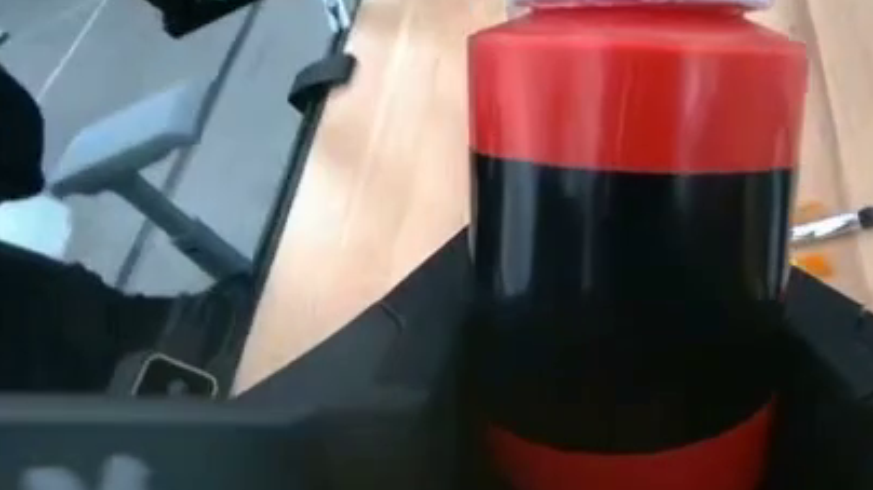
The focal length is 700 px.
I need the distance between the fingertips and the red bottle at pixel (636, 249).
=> My estimate: 1.7 inches.
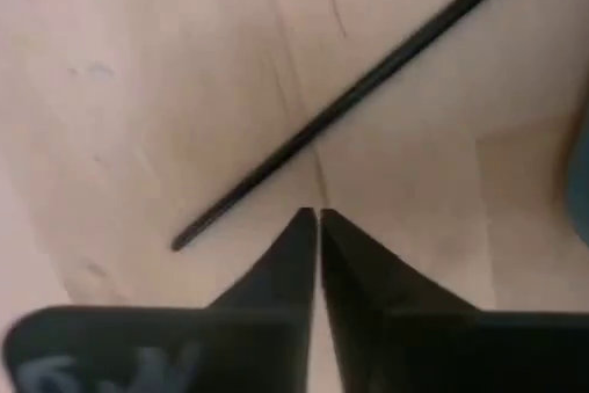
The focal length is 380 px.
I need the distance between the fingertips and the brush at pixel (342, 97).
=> My estimate: 1.8 inches.
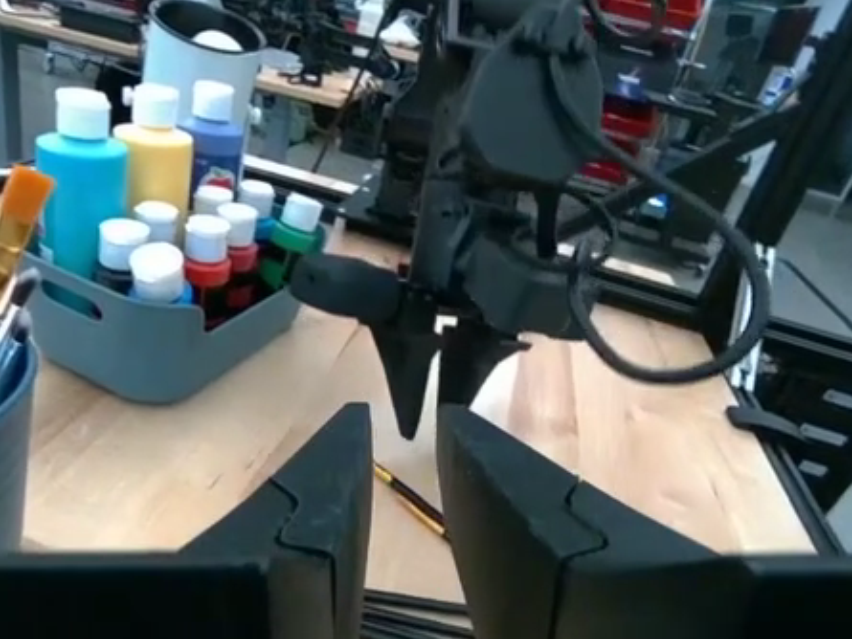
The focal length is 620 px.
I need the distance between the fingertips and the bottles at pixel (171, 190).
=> My estimate: 13.4 inches.
